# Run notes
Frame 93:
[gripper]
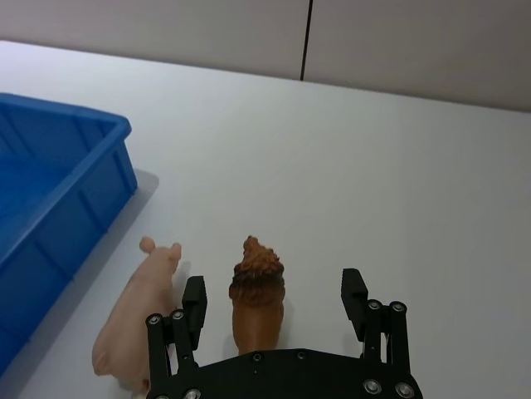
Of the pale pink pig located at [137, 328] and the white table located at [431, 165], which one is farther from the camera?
The white table.
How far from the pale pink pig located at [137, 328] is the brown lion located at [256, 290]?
About 7.1 centimeters.
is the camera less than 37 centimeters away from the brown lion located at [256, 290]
Yes.
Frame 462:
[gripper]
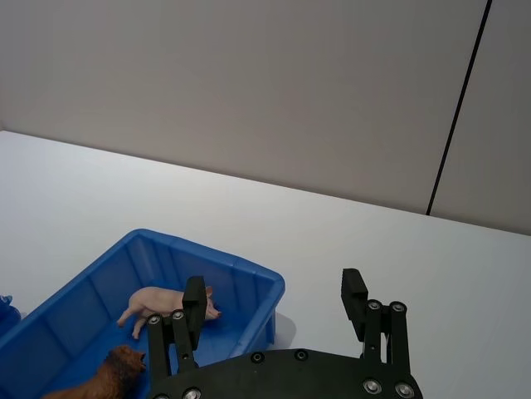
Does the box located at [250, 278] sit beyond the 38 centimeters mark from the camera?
No.
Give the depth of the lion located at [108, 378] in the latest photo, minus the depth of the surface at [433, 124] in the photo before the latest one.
-14.9 centimeters.
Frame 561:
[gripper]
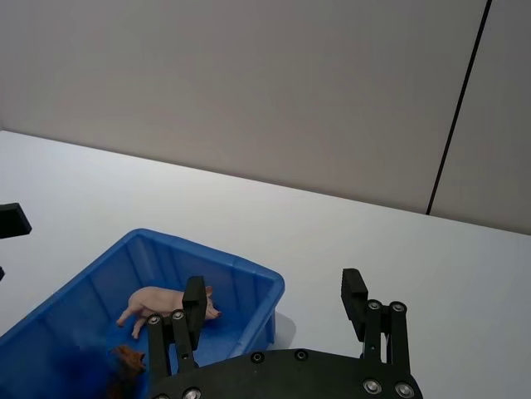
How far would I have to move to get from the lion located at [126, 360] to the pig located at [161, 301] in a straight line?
About 6.8 centimeters.
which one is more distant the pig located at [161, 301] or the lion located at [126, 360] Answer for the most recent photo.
The pig.
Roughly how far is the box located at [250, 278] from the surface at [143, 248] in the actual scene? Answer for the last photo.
About 12.9 centimeters.
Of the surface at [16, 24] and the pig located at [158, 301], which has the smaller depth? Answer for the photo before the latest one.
The pig located at [158, 301].
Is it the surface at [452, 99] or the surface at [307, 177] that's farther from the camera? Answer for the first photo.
The surface at [452, 99].
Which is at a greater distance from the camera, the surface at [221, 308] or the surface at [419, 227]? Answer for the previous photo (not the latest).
The surface at [419, 227].
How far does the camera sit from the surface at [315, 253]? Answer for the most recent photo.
About 40.7 centimeters.
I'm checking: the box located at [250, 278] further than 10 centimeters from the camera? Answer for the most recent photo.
Yes.
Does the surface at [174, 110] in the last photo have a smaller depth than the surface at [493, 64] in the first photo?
No.
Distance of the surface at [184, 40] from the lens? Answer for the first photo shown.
About 46.9 centimeters.
